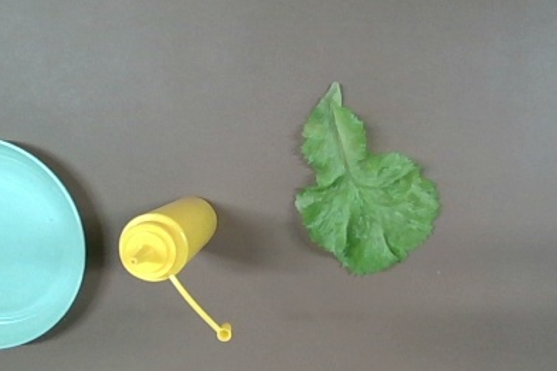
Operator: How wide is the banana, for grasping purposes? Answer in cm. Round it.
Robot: no banana in view
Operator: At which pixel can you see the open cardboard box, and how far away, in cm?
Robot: not found
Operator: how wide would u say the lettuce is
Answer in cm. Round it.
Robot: 10 cm
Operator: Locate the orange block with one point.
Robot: not in the image
